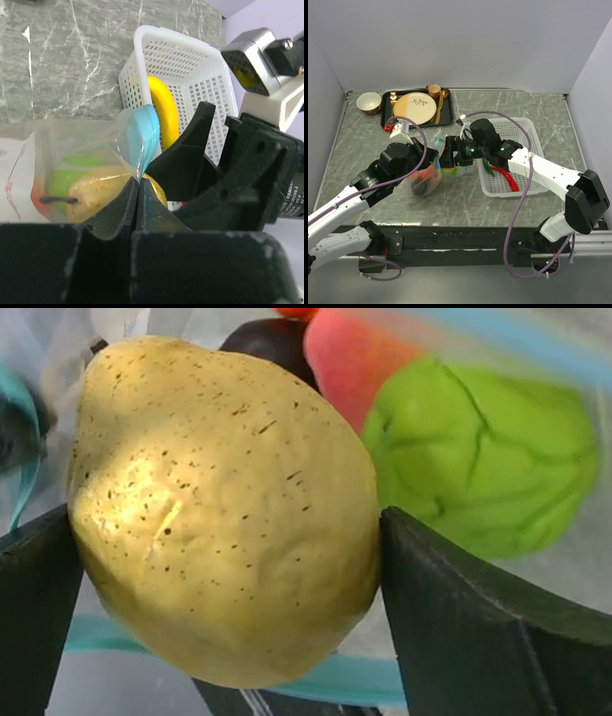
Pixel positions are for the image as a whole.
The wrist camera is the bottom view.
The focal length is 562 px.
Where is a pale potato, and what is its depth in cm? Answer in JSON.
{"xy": [196, 494], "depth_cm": 11.0}
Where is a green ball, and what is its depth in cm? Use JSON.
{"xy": [481, 456], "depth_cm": 17.5}
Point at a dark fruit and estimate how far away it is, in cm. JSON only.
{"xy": [274, 343], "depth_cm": 28.1}
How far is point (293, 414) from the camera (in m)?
0.120
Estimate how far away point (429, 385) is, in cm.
18.3
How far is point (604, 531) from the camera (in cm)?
24.5
